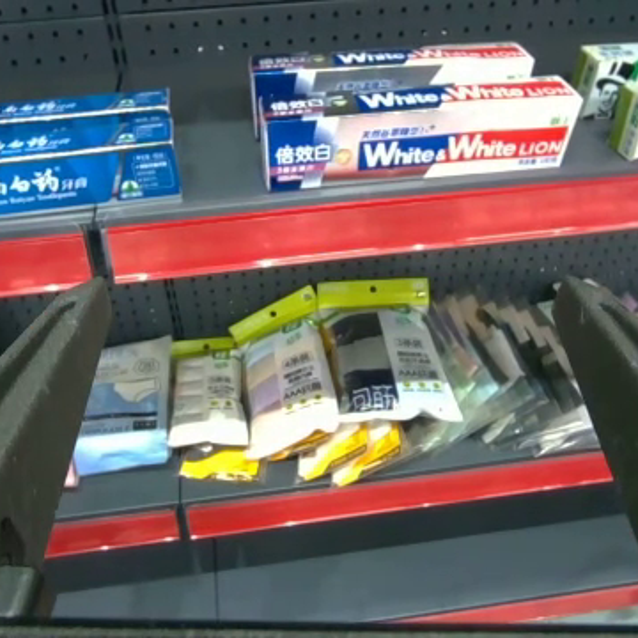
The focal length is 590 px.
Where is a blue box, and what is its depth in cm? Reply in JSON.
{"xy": [7, 176], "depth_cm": 39.9}
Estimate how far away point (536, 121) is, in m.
0.410
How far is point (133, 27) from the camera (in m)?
0.590
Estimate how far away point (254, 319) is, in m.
0.809
